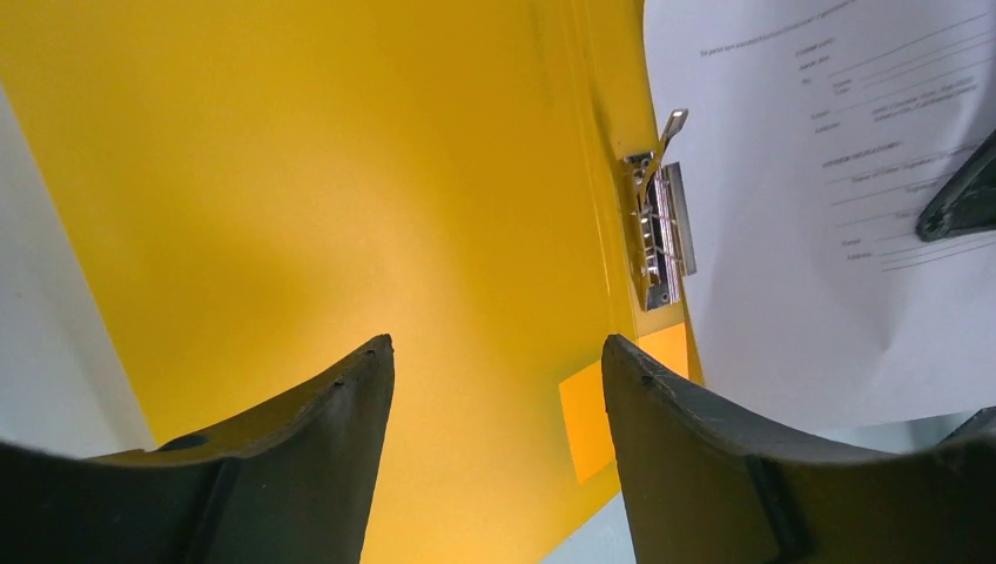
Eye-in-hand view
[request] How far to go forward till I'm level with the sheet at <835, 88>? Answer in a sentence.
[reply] The forward offset of the sheet at <835, 88> from the gripper's fingertips along the approach axis is 7.6 inches.
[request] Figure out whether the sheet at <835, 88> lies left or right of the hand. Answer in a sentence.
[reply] Aligning the TCP with the sheet at <835, 88> requires a shift to the right.
